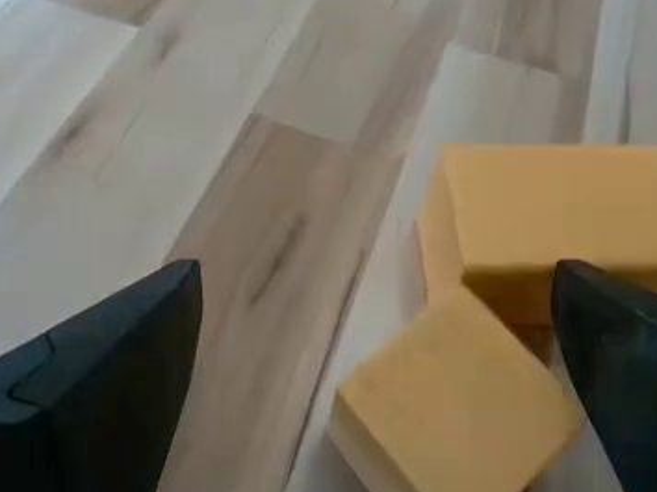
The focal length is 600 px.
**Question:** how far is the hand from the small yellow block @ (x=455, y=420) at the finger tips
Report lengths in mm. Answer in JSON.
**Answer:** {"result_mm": 26}

